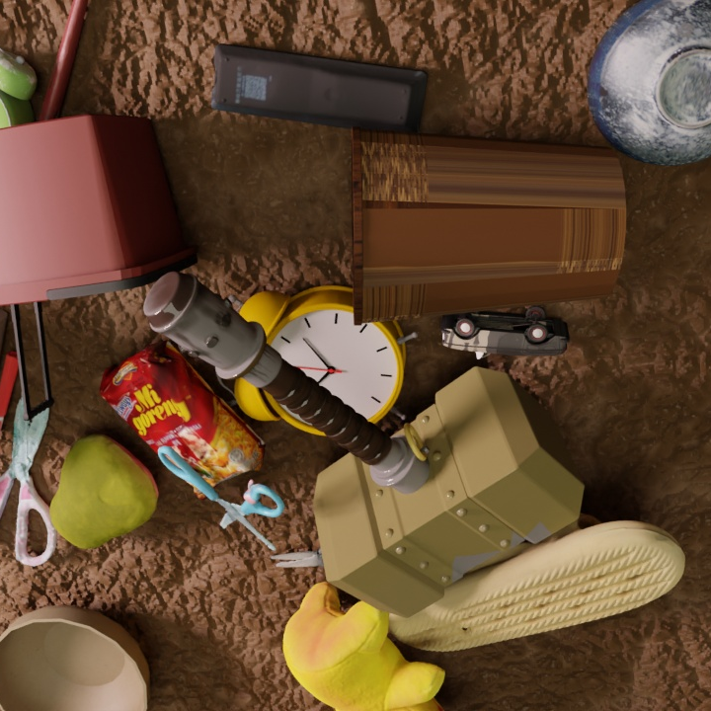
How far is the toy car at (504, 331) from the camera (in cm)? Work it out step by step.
Edges: (441, 335), (568, 330)
Physical size across the line of sight ≈ 9.5 cm
Size in pixels = √((568 − 441)² + (335 − 330)²) = 127 px
Focal length ≈ 910 px
Distance from the camera = focal length × physical size / size in pixels = 910 × 9.5 / 127 = 68.1 cm
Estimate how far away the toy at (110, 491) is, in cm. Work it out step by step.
Edges: (98, 434), (98, 547)
Physical size across the line of sight ≈ 9.6 cm
Size in pixels = 547 − 434 = 113 px
Distance from the camera = focal length × physical size / size in pixels = 910 × 9.6 / 113 = 77.3 cm
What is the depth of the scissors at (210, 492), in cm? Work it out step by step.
Edges: (157, 453), (282, 513)
Physical size across the line of sight ≈ 10.9 cm
Size in pixels = √((282 − 157)² + (513 − 453)²) = 139 px
Distance from the camera = focal length × physical size / size in pixels = 910 × 10.9 / 139 = 71.4 cm
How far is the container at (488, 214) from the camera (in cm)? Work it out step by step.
Edges: (351, 225), (625, 225)
Physical size across the line of sight ≈ 18.4 cm
Size in pixels = 625 − 351 = 274 px
Distance from the camera = focal length × physical size / size in pixels = 910 × 18.4 / 274 = 61.1 cm
